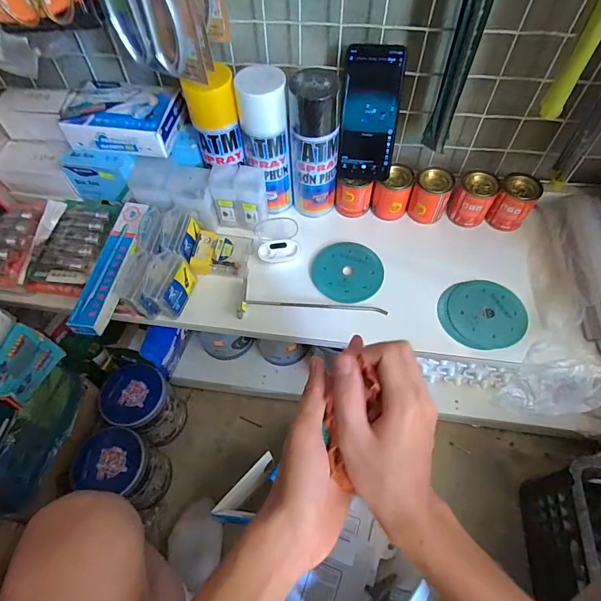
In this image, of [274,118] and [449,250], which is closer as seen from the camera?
[274,118]

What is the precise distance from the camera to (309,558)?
0.867 feet

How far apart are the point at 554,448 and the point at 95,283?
866mm

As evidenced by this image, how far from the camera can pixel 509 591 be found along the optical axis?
10.09 inches

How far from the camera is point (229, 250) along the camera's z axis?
1.823 ft

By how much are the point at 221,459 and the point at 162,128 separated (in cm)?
63.0

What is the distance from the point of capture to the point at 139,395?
686 mm

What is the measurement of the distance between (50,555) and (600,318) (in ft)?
1.99

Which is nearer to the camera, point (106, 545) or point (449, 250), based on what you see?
point (106, 545)

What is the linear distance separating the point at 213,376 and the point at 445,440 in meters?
0.50

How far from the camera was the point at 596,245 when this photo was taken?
0.53m

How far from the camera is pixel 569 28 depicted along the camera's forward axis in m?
0.43

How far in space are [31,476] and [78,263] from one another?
0.32 meters

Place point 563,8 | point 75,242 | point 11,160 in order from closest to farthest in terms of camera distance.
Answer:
point 563,8
point 75,242
point 11,160

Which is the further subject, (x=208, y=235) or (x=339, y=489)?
(x=208, y=235)

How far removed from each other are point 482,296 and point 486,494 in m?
0.44

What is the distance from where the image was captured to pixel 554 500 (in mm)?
624

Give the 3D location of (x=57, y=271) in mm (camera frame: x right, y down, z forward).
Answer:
(-330, -39, 519)

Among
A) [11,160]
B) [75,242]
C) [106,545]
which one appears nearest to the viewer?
[106,545]

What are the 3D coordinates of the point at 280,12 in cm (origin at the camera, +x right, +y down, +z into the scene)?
(-2.5, -36.3, 48.3)

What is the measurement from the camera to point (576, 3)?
41.8 centimetres

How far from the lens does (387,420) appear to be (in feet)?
0.89

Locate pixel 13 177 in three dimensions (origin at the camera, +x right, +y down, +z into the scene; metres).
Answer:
(-0.439, -0.187, 0.585)
